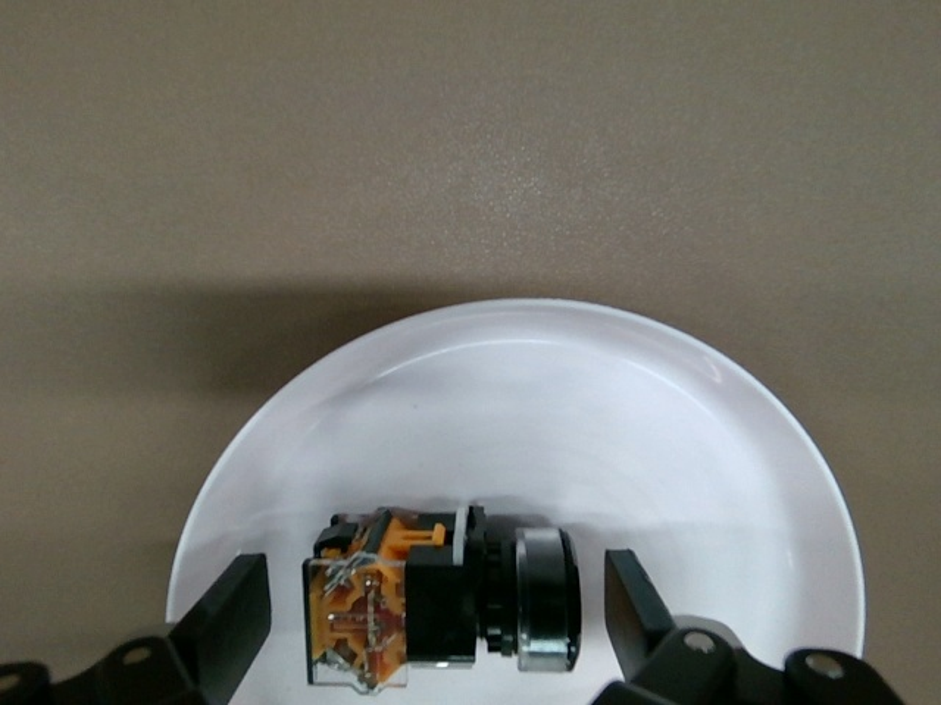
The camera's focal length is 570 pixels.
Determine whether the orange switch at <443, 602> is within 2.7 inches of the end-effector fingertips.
Yes.
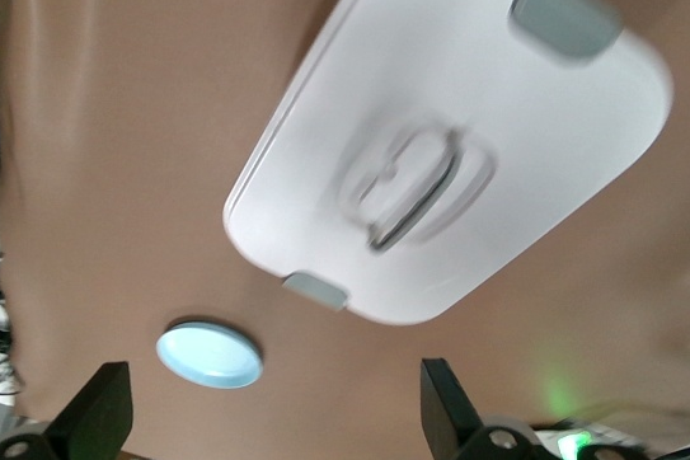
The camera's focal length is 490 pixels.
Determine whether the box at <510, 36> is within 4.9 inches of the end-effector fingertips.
No.
